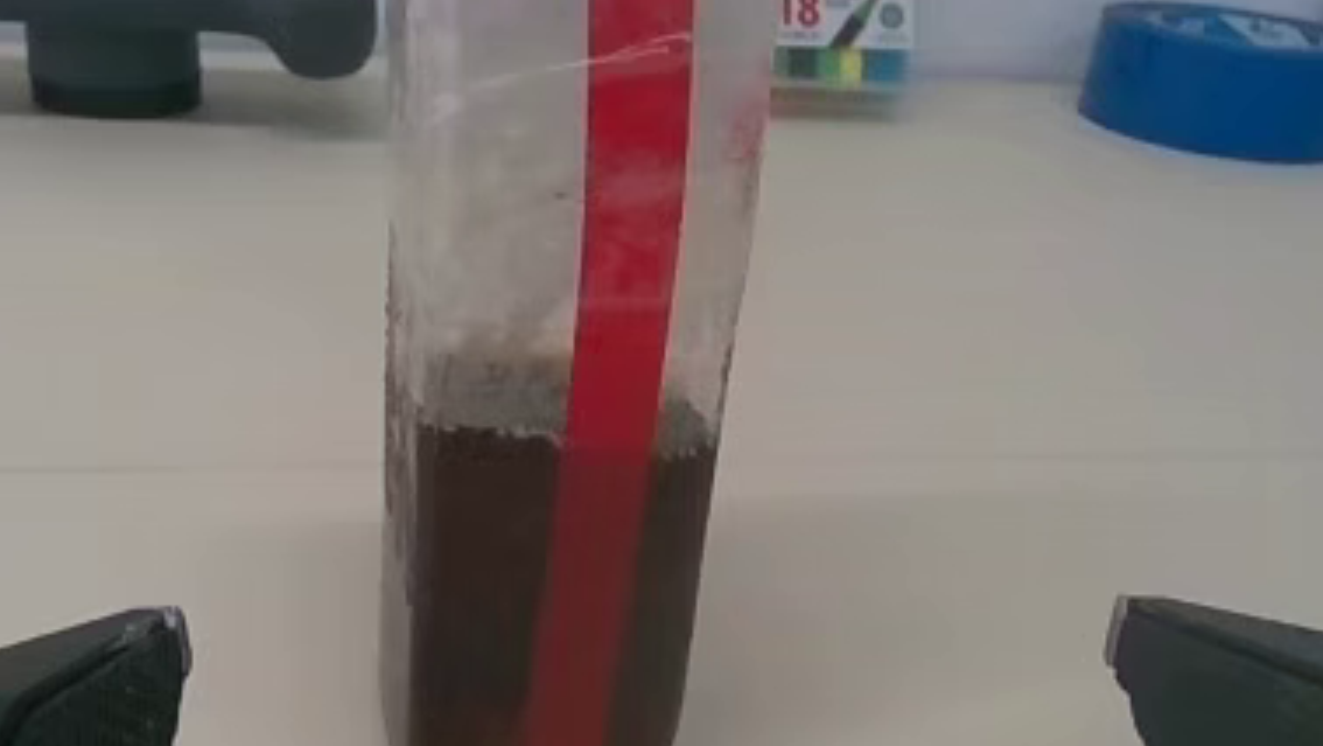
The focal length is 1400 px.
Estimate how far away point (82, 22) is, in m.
0.493
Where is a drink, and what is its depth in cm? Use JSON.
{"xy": [537, 614], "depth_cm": 19.9}
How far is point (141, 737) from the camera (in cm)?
9.4
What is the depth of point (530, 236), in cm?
17.7
